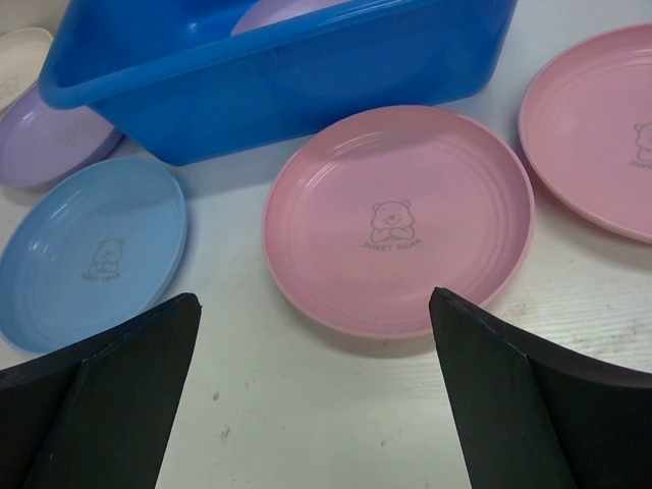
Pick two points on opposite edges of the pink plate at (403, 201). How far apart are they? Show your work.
True size ≈ 19.8 cm
Opposite edges: (279, 285), (516, 156)
Size in the image = √((516 − 279)² + (285 − 156)²) = 270 px
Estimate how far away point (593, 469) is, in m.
0.06
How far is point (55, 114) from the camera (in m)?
0.51
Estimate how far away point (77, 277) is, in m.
0.37
